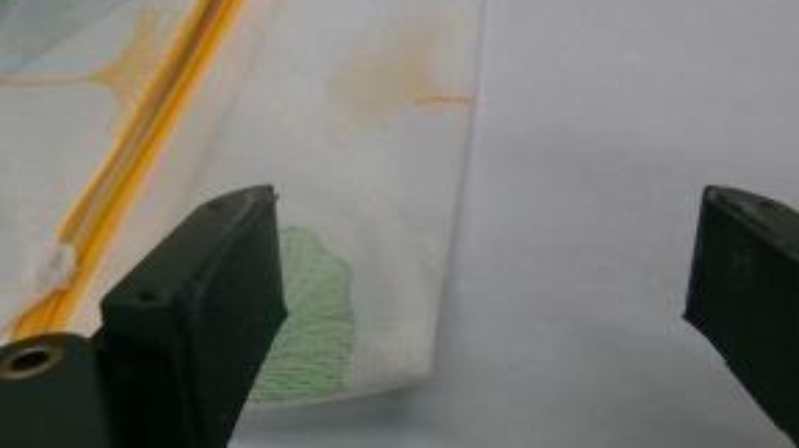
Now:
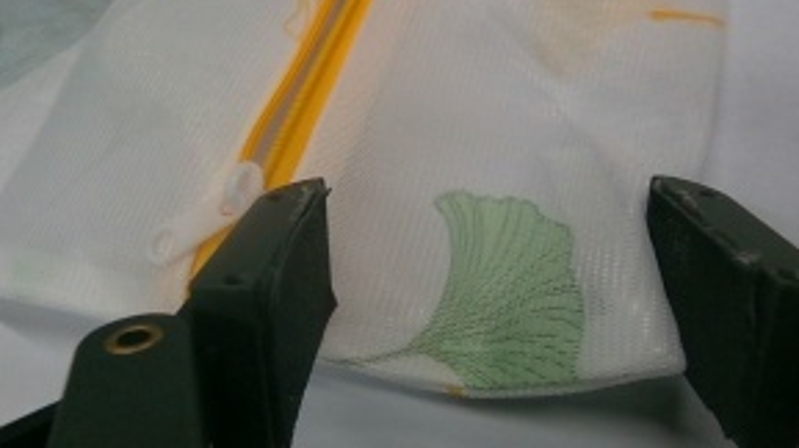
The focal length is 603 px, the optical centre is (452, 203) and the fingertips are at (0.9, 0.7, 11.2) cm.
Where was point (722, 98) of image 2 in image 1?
[470, 160]
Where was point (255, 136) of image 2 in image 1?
[72, 222]
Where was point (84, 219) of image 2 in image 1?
out of view
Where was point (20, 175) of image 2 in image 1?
out of view
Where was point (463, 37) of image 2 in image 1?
[272, 127]
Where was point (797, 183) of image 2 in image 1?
[533, 227]
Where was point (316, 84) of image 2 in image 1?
[131, 174]
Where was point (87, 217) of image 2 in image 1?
out of view
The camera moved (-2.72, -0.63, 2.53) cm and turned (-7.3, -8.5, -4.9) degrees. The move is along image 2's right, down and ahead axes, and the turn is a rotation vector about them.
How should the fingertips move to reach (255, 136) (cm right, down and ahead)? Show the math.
In image 1: (72, 222)
Lens distortion: small
With the camera's turn undone = (72, 222) rotated by (7.3, 8.5, 4.9) degrees = (188, 120)
Disparity in x = 188 - 255 = -67 px
Pixels from centre = 188 - 452 = -264 px
Depth = (focal length × move right - pixels from centre × move ahead) / disparity = (603 × (-2.72) - (-264) × 2.53) / (-67) = (-1640.16 - (-667.92)) / (-67) = -972.24 / (-67) = 14.5 cm
Right of the camera = (x - centre x) × depth / focal length = (255 - 452) × 14.5 / 603 = -4.7 cm
Down from the camera = (y - centre y) × depth / focal length = (136 - 203) × 14.5 / 603 = -1.6 cm
Offset = (right, down, depth) - fingertips = (-4.7, -1.6, 14.5) - (0.9, 0.7, 11.2) = (-5.6, -2.3, 3.3) cm
Between the fingers? no
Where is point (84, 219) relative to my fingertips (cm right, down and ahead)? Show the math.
In image 1: out of view, so can't triangulate
Depth by eye ≈ 14.9 cm
Right of the camera = (x - centre x) × depth / focal length = (84 - 452) × 14.9 / 603 = -9.1 cm
Down from the camera = (y - centre y) × depth / focal length = (219 - 203) × 14.9 / 603 = 0.4 cm
Offset = (right, down, depth) - fingertips = (-9.1, 0.4, 14.9) - (0.9, 0.7, 11.2) = (-10.0, -0.3, 3.7) cm
Between the fingers? no
